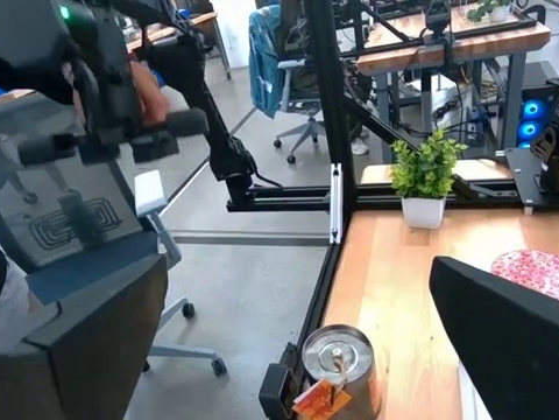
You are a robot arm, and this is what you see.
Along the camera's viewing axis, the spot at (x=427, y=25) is 1.68 m out.
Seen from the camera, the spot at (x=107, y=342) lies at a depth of 0.07 m.
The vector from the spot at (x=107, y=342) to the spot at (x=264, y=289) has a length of 1.82 m.
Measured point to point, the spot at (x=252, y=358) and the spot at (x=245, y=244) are 0.81 m apart.
